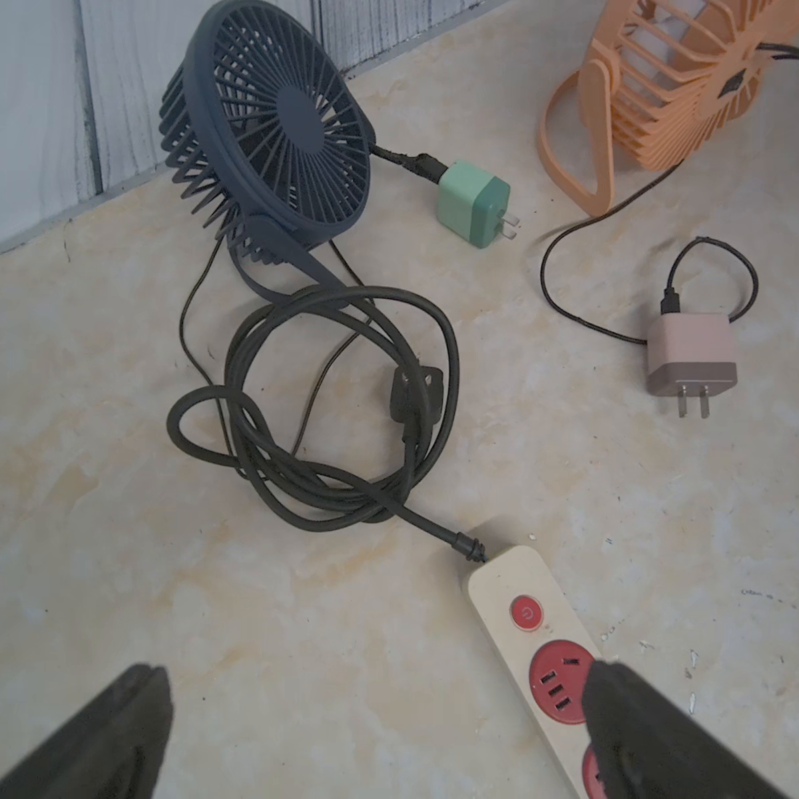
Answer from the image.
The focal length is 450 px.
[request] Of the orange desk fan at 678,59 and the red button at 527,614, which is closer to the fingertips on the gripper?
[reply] the red button
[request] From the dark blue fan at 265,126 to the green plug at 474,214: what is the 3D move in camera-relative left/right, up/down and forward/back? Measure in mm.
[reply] right: 134 millimeters, down: 28 millimeters, forward: 49 millimeters
